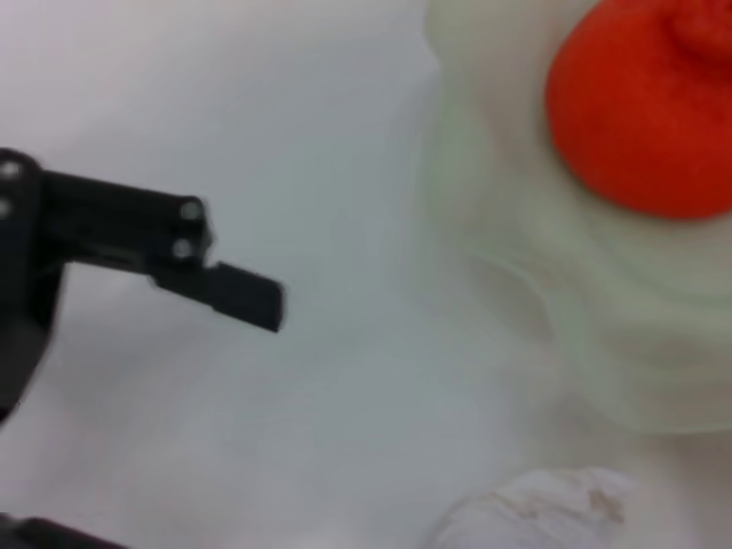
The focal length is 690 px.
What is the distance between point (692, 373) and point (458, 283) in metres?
0.085

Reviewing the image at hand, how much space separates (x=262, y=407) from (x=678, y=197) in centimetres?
15.6

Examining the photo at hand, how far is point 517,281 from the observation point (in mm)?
252

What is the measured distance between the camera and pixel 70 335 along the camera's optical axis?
0.249 meters

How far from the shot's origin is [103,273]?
258mm

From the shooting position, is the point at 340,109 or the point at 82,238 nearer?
the point at 82,238

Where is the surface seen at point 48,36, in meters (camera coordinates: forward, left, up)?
(0.301, 0.140, 0.104)

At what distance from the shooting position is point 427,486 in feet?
0.740

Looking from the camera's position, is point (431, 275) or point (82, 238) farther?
point (431, 275)

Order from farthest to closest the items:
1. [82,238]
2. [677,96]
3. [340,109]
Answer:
[340,109] > [677,96] > [82,238]

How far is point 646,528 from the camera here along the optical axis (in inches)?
8.65

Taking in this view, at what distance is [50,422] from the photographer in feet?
0.780

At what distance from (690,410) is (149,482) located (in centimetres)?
18.1

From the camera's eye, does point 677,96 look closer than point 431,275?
Yes

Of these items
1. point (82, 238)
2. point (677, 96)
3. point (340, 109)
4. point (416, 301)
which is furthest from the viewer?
point (340, 109)

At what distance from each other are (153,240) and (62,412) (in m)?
0.114

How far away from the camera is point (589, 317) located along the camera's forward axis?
0.804ft

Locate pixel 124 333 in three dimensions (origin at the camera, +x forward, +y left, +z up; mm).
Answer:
(249, 89, -20)

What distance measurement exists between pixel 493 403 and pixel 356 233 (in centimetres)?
8.0

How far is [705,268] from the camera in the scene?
24.9 centimetres

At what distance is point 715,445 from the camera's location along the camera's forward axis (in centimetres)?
22.9

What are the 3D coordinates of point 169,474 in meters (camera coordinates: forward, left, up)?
(0.230, 0.067, -0.065)

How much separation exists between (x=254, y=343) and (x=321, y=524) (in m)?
0.065
